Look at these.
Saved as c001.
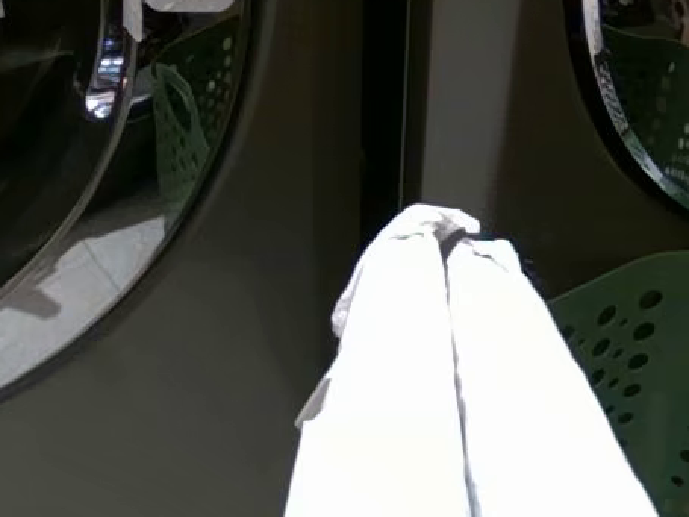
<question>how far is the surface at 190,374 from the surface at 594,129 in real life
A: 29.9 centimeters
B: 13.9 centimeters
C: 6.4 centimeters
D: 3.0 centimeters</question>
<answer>A: 29.9 centimeters</answer>
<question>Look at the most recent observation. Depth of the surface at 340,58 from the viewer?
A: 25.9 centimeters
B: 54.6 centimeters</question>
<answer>B: 54.6 centimeters</answer>
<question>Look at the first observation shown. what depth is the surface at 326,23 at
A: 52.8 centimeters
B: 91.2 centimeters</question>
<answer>A: 52.8 centimeters</answer>
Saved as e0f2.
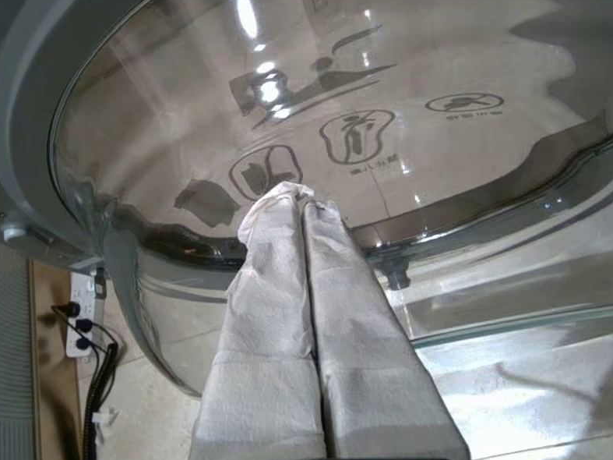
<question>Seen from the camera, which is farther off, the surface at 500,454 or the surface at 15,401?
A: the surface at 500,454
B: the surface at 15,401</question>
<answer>B: the surface at 15,401</answer>
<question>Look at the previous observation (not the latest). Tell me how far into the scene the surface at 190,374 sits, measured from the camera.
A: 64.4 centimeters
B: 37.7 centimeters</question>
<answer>A: 64.4 centimeters</answer>
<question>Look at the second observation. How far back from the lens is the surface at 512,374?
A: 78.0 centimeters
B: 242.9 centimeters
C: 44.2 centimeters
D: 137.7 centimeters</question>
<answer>A: 78.0 centimeters</answer>
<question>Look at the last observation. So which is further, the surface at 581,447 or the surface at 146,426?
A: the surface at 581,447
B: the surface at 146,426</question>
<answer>B: the surface at 146,426</answer>
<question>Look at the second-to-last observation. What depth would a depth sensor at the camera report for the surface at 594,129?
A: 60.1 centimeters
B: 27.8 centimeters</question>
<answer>A: 60.1 centimeters</answer>
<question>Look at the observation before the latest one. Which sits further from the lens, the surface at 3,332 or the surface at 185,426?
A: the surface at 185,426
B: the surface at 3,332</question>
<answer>A: the surface at 185,426</answer>
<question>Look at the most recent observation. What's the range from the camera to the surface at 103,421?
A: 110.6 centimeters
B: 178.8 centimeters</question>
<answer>A: 110.6 centimeters</answer>
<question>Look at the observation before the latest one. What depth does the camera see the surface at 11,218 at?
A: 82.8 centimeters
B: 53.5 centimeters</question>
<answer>B: 53.5 centimeters</answer>
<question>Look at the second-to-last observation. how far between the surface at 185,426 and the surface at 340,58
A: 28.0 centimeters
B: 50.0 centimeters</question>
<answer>A: 28.0 centimeters</answer>
